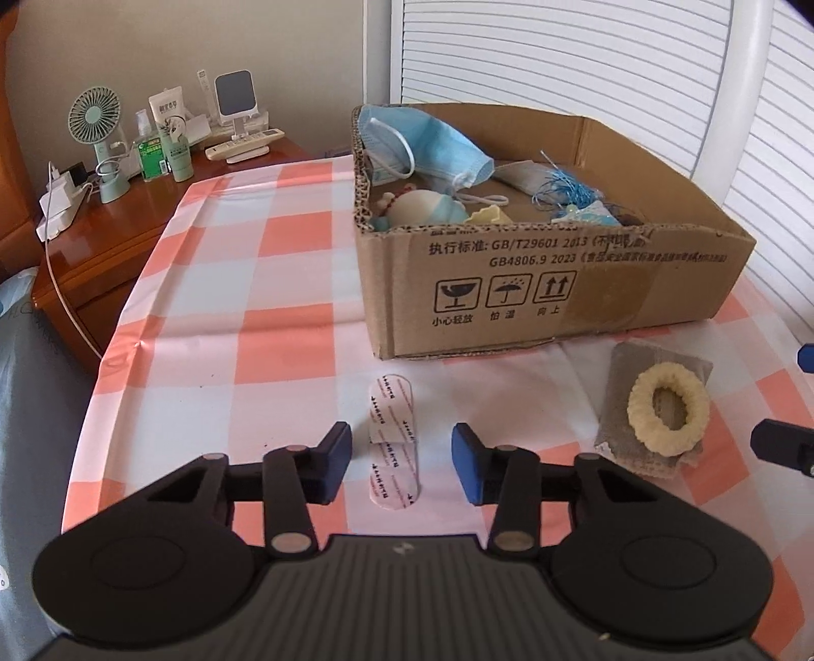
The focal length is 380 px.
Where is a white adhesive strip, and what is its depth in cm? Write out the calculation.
Pixel: (391, 425)
Edge pixels: (370, 443), (416, 441)
Size in the image = sqrt((416 - 370)**2 + (443 - 441)**2) = 46 px
Physical size ~ 2.1 cm
Depth = focal length * physical size / size in the image = 380 * 2.1 / 46 = 17.3 cm
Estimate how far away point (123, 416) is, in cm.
16.5
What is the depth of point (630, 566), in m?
0.046
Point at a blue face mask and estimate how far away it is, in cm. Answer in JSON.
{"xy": [416, 131], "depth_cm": 27.6}
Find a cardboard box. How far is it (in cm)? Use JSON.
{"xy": [447, 290], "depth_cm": 16.3}
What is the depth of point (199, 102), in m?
0.623
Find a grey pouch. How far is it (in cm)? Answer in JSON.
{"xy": [631, 356], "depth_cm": 19.7}
